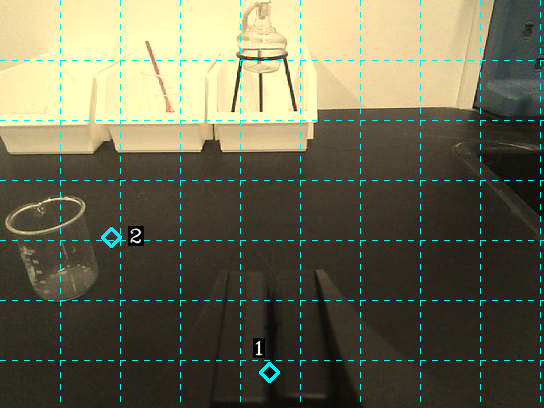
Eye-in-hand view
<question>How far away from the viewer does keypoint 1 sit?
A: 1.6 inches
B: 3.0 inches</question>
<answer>B</answer>
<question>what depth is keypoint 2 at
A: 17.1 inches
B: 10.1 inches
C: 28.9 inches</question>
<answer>A</answer>
